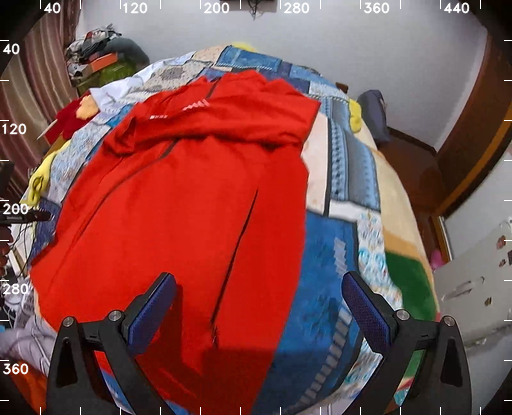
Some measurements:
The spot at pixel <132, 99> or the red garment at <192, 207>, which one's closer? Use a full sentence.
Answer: Of the red garment at <192, 207> and the spot at pixel <132, 99>, nearest the camera position is the red garment at <192, 207>.
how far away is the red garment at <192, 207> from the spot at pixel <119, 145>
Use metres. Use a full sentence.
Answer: The estimated distance from the red garment at <192, 207> to the spot at pixel <119, 145> is 0.376 m.
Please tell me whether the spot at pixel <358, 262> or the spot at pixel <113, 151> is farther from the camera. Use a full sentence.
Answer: As for the spot at pixel <358, 262> and the spot at pixel <113, 151>, the farther away is the spot at pixel <113, 151>.
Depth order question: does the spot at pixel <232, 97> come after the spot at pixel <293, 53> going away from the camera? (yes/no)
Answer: No.
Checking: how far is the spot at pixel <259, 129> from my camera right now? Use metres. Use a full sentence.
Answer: The spot at pixel <259, 129> is at a depth of 0.299 m.
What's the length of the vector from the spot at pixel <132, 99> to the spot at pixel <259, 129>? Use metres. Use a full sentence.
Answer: The vector from the spot at pixel <132, 99> to the spot at pixel <259, 129> has a length of 0.547 m.
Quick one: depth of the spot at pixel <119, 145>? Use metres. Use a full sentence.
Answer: The range from the camera to the spot at pixel <119, 145> is 0.376 m.
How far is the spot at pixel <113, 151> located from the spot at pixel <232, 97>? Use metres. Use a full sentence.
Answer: The distance separating the spot at pixel <113, 151> and the spot at pixel <232, 97> is roughly 0.315 m.
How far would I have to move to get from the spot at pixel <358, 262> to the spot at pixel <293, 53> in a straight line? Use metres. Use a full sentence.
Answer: Measured in 3D, the distance from the spot at pixel <358, 262> to the spot at pixel <293, 53> is 1.612 m.
